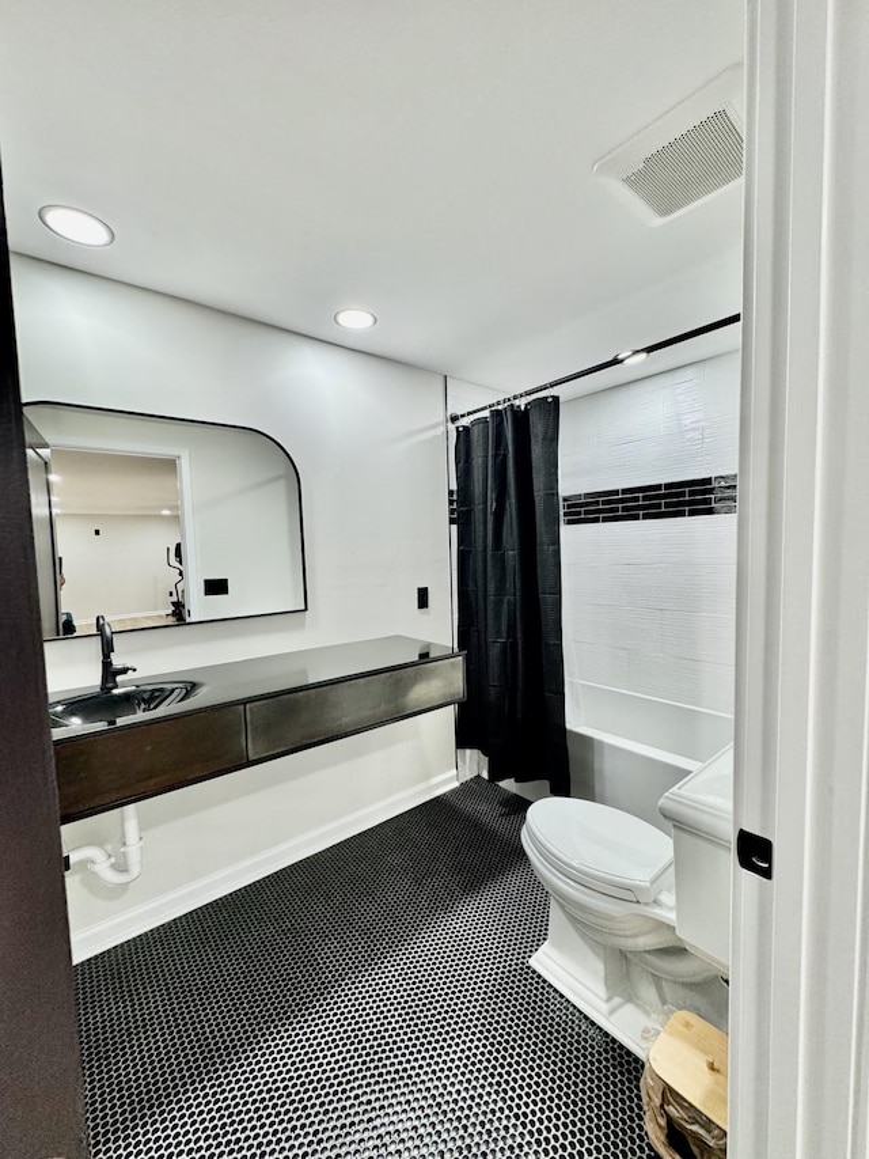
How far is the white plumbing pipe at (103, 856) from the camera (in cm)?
152.7
